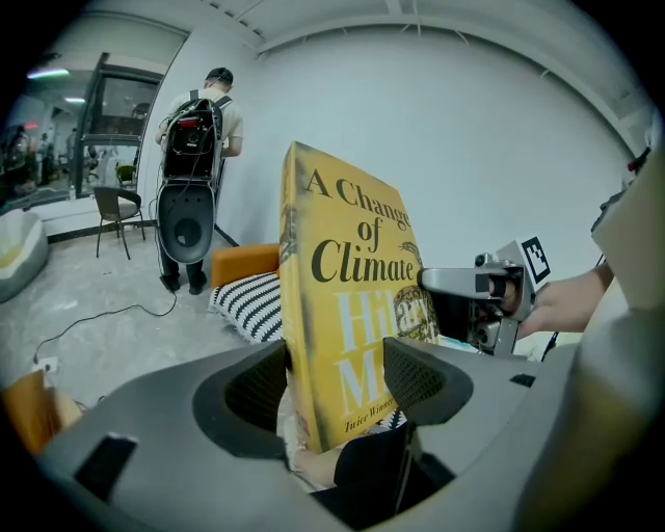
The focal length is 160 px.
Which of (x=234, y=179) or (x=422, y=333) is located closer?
(x=422, y=333)

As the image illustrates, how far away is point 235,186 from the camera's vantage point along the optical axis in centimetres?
141.8

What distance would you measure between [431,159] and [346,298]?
2.946ft

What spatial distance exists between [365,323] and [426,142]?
3.127 feet

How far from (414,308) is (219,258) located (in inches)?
32.58

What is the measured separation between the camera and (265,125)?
1.097 meters

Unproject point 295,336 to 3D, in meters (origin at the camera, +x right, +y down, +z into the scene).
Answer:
(-0.020, 0.039, 0.079)

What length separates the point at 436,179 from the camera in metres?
0.629

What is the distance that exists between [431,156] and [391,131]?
0.264 metres

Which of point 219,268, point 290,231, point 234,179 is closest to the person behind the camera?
point 290,231

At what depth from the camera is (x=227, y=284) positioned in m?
0.741

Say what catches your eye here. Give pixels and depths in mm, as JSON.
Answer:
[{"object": "book", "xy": [353, 302], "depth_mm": 99}]

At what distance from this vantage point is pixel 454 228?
2.054 ft

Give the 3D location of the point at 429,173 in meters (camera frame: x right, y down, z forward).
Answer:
(0.477, -0.455, 0.641)

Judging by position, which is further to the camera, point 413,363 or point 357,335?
point 357,335

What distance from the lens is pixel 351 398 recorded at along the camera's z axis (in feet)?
0.271

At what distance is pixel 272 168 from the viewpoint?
1.146m

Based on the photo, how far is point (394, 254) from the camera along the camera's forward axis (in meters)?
0.121
